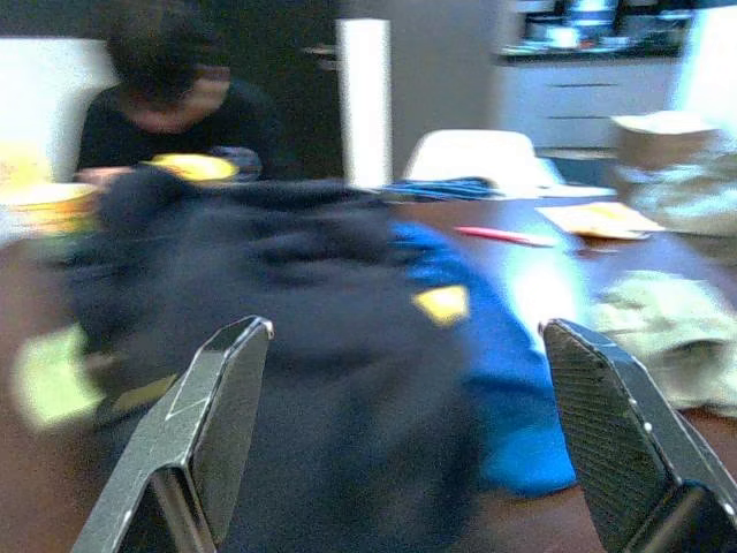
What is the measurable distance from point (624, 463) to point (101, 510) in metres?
0.077

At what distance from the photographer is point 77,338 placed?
314mm

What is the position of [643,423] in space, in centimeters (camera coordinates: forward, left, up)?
(7.3, -4.2, -2.3)

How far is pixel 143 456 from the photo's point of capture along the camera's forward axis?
0.068m

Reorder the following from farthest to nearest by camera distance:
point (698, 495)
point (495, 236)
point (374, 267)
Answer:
1. point (495, 236)
2. point (374, 267)
3. point (698, 495)

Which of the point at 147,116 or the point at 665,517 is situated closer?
the point at 665,517

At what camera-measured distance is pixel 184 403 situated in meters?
0.077

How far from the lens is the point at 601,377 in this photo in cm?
8.6

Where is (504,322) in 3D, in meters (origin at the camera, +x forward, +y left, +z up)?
(0.372, -0.106, -0.036)

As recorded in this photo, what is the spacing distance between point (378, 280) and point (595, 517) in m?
0.203

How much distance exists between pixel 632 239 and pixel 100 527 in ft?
2.409

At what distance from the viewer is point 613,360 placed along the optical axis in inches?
3.37

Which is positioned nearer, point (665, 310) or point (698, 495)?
point (698, 495)

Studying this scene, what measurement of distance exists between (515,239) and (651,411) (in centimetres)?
63.8

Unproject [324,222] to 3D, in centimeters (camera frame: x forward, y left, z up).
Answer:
(29.9, 2.9, 3.4)

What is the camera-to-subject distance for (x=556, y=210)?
2.580ft

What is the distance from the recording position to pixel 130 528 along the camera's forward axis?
61mm

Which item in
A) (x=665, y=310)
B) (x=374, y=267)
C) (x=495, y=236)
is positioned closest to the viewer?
(x=374, y=267)

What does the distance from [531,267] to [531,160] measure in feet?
2.161

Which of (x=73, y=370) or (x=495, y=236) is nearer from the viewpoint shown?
(x=73, y=370)

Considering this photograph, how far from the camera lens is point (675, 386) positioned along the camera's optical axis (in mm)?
378

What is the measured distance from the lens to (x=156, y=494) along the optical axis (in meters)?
0.065

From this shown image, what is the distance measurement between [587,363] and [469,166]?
115.9 cm
